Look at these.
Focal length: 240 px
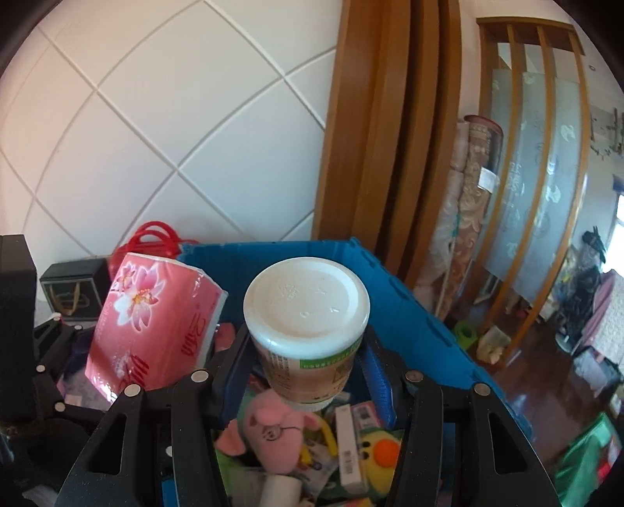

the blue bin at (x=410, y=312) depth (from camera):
36.9 cm
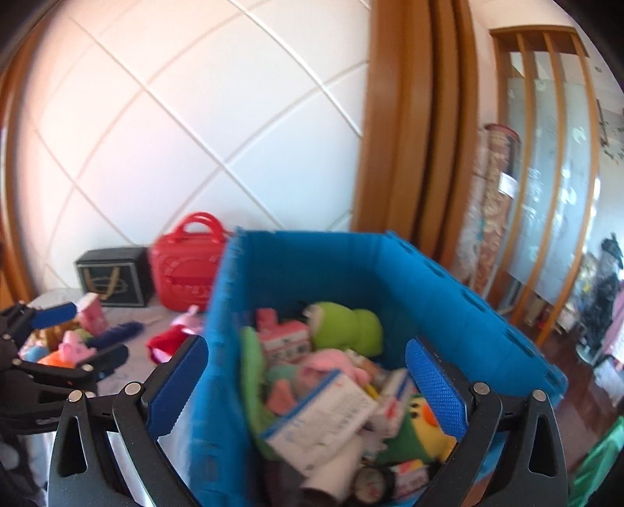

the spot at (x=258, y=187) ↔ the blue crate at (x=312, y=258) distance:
32.0 cm
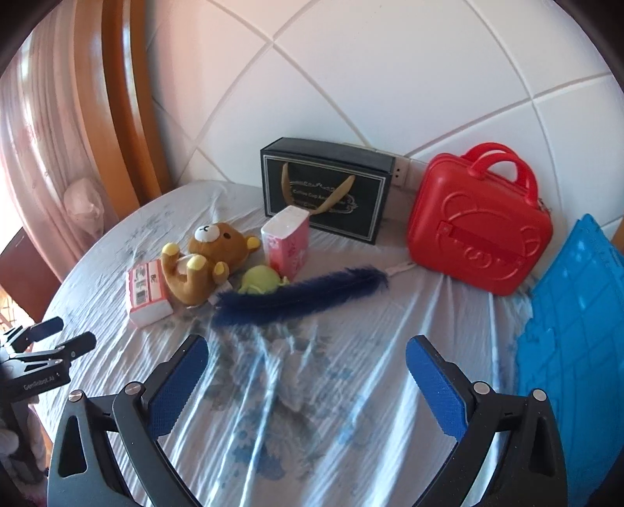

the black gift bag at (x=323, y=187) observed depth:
46.7 cm
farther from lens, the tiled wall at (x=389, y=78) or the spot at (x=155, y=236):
The spot at (x=155, y=236)
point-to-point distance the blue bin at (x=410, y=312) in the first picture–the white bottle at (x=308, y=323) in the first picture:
33.4 cm
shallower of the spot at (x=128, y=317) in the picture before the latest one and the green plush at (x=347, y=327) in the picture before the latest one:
The green plush at (x=347, y=327) in the picture before the latest one
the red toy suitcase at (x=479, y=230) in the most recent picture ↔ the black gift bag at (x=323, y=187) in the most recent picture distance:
31.5 cm
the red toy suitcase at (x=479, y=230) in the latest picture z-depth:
34.6 cm
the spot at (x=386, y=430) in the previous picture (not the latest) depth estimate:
22.8 cm
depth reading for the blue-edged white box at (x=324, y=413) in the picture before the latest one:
22.6 cm
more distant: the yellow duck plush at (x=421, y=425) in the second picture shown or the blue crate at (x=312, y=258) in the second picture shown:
The blue crate
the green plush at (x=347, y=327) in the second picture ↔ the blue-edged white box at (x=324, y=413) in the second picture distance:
30.5 cm
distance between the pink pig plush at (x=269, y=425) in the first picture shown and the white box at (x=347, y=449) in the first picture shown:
9.8 cm
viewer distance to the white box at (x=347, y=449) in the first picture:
22.2 cm
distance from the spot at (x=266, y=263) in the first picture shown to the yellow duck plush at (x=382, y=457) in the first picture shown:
44.4 cm
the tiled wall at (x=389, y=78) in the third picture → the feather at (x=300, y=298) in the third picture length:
47.6 cm
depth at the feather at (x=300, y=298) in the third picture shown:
40.6 cm
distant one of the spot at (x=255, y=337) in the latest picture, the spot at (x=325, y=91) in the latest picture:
The spot at (x=325, y=91) in the latest picture
